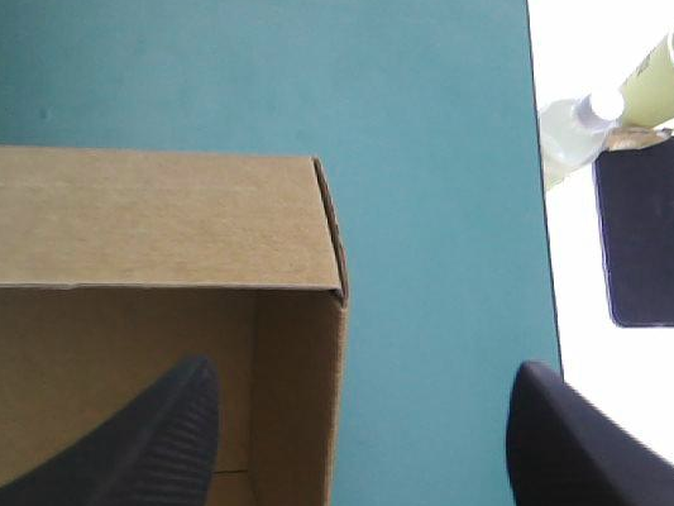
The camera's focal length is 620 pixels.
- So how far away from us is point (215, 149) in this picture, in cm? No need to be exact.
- 39 centimeters
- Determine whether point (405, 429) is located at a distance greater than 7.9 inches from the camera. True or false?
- true
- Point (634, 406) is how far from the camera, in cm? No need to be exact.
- 50 centimeters
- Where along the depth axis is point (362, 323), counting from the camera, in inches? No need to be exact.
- 15 inches
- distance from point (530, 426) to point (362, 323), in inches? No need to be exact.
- 11 inches
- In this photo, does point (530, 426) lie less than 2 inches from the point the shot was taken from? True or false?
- false
